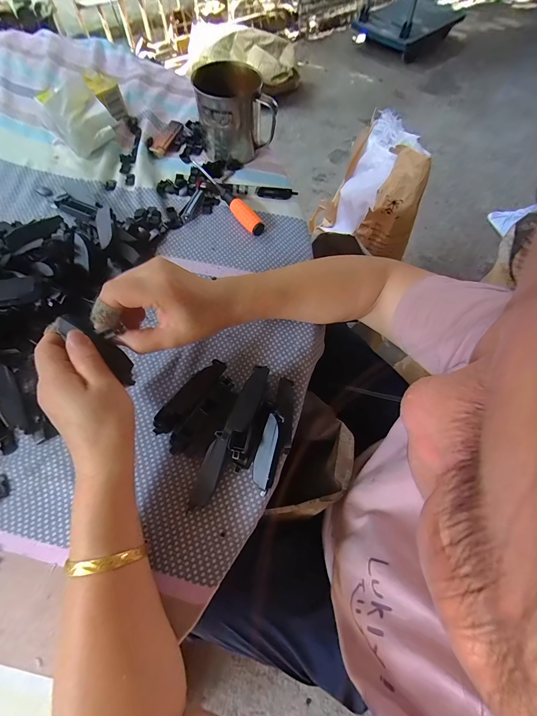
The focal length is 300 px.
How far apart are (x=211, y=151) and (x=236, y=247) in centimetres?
18.8

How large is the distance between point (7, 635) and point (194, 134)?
2.066 ft

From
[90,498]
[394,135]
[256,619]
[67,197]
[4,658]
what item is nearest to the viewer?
[90,498]

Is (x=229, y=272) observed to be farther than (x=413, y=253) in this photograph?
No

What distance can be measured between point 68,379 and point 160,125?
1.558ft

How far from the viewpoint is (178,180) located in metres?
0.44

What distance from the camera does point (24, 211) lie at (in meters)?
0.41

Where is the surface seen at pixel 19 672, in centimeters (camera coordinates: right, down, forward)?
(-19.0, 24.1, 22.8)

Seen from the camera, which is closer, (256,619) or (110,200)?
(256,619)

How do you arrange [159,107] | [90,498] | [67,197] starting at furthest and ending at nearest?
[159,107] > [67,197] > [90,498]

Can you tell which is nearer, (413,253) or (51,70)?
(51,70)

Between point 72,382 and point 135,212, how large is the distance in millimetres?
292

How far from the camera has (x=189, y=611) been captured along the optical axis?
0.806 feet

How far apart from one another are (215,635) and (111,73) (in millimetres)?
880

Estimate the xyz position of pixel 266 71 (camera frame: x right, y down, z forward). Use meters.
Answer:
(-0.010, -1.825, 1.905)

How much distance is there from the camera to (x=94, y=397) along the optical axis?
0.21m

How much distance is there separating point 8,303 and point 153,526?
0.812ft

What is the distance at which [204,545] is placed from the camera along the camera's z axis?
0.861ft

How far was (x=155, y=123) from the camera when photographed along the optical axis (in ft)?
1.58

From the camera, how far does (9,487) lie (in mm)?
274

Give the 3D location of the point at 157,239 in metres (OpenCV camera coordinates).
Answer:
(-0.146, -0.155, 0.392)

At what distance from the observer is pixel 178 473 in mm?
286

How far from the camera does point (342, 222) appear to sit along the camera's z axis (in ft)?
3.63
